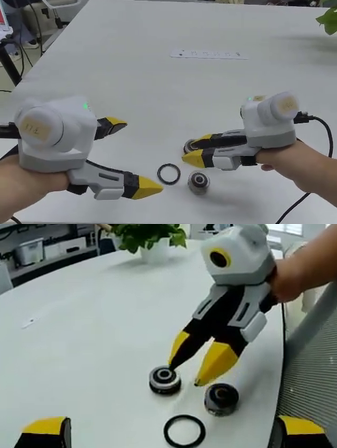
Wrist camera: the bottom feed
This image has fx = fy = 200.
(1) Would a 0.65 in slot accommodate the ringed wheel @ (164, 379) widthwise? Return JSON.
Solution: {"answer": false}
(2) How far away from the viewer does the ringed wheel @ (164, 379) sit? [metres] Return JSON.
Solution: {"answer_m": 0.248}
